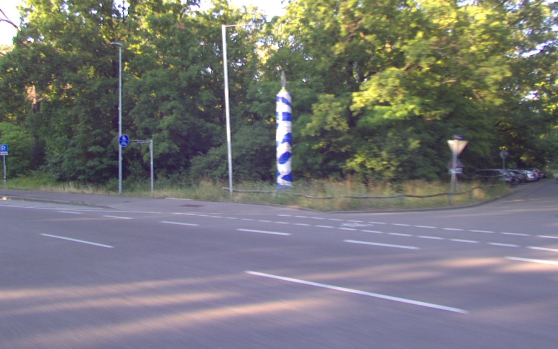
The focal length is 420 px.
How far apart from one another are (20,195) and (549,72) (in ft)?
174

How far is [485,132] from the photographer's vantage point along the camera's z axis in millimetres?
30905

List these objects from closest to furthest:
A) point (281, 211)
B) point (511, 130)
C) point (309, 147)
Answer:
point (281, 211), point (309, 147), point (511, 130)

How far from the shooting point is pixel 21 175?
36802mm

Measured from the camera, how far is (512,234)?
35.2 ft

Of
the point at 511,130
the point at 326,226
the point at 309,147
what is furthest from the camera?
the point at 511,130

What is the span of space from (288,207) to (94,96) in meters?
14.9

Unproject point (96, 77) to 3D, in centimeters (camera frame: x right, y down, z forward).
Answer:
(-1384, -716, 3057)

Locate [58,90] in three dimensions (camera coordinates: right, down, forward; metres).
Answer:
(-16.84, -6.26, 30.40)

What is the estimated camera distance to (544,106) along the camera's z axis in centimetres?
4772

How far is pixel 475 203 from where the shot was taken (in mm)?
20405

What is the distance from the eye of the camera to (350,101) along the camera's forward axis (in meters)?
21.9

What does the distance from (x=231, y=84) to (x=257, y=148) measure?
5.54 meters

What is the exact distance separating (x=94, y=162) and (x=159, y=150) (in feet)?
20.9

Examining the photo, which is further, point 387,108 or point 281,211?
point 387,108

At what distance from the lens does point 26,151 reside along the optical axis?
35835mm

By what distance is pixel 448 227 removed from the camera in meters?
12.1

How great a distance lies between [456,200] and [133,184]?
18.4 metres

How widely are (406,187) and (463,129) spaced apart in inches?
252

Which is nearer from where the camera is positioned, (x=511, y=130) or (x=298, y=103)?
(x=298, y=103)

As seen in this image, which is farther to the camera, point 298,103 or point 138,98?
point 138,98

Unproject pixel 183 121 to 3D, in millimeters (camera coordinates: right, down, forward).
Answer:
(-5568, -3018, 24110)

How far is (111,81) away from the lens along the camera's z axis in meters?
26.2
